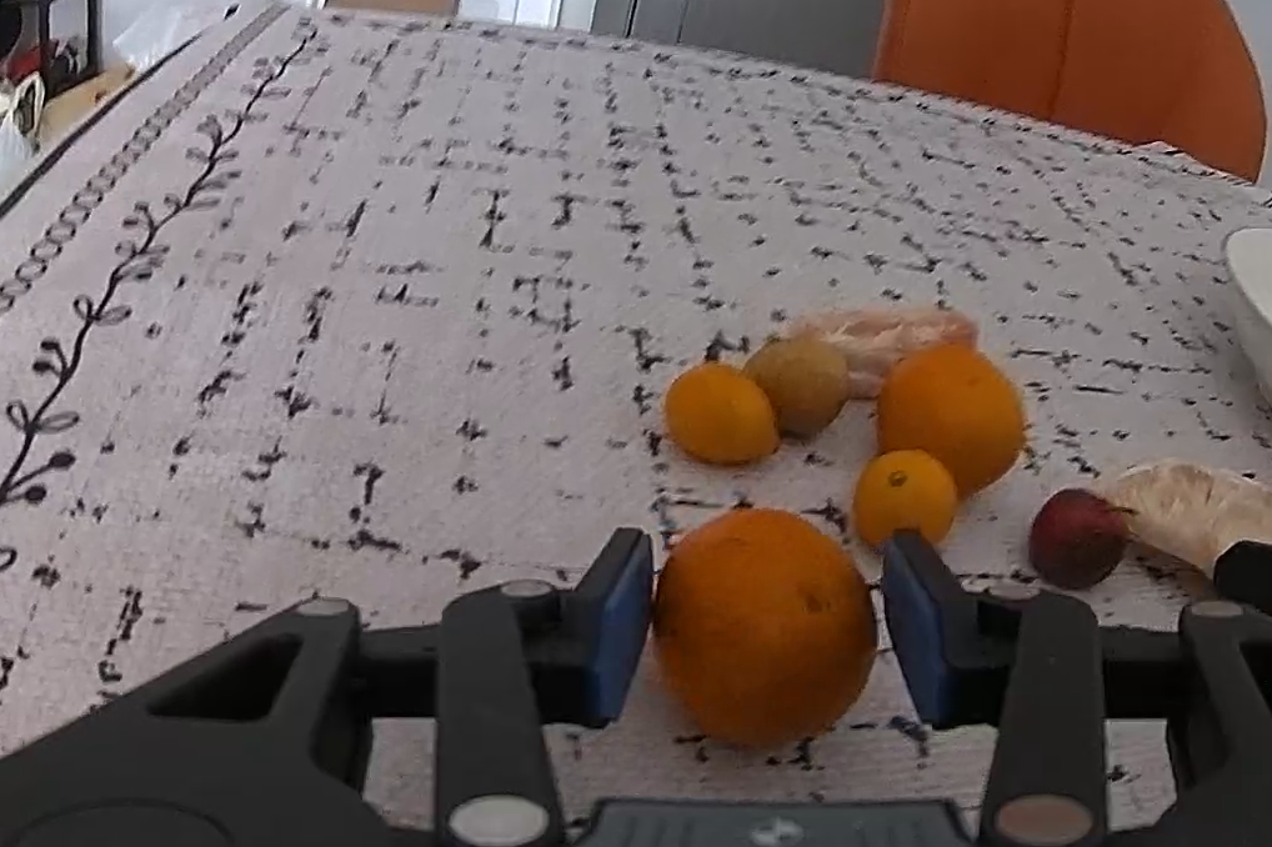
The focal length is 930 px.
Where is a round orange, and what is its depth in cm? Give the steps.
Position in the image: (952, 405)
Opposite edges: (886, 377), (1021, 451)
Span in the image = √((1021 - 886)² + (451 - 377)²) = 154 px
Actual span ≈ 3.9 cm
Depth = focal length × actual span / span in the image = 930 × 3.9 / 154 = 23.6 cm
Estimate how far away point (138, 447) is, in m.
0.171
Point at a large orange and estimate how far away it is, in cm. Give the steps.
Position in the image: (765, 626)
Opposite edges: (665, 677), (863, 578)
Span in the image = √((863 - 665)² + (677 - 578)²) = 221 px
Actual span ≈ 3.4 cm
Depth = focal length × actual span / span in the image = 930 × 3.4 / 221 = 14.3 cm
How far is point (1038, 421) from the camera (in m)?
0.279
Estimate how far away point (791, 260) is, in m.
0.312
